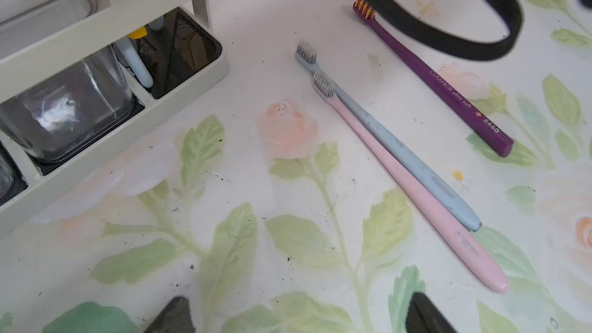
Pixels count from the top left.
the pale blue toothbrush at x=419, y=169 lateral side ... right
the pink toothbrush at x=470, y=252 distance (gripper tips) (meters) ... 0.163
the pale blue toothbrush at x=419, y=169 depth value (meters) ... 0.245
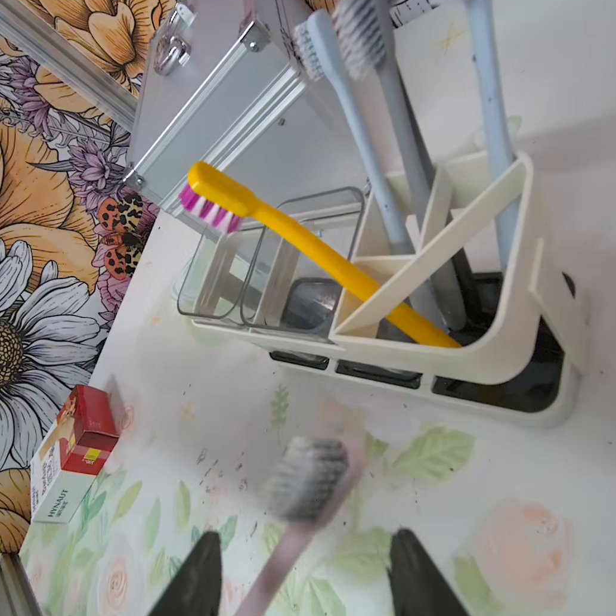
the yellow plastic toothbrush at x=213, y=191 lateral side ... left
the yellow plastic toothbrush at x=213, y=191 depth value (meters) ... 0.140
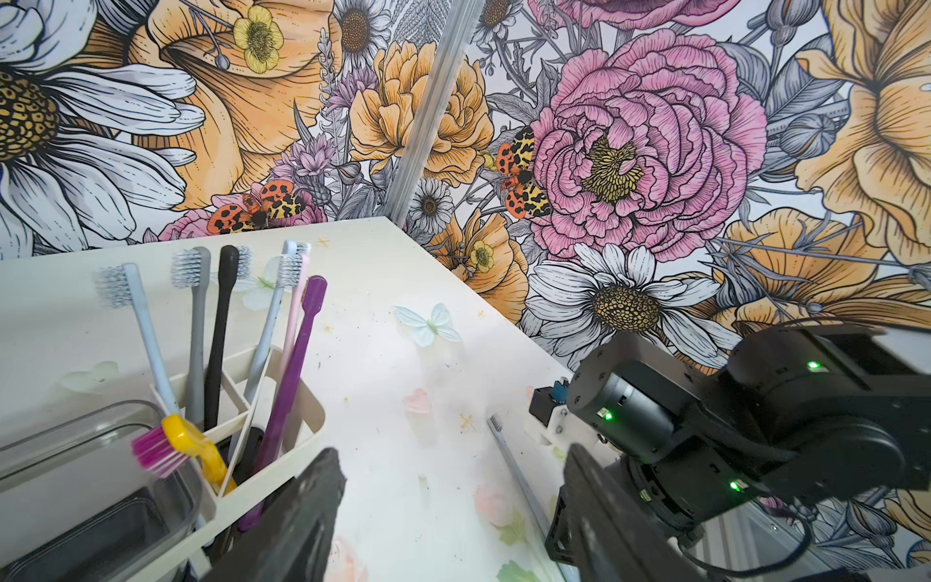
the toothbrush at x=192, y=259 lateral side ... left
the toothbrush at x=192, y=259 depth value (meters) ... 0.173
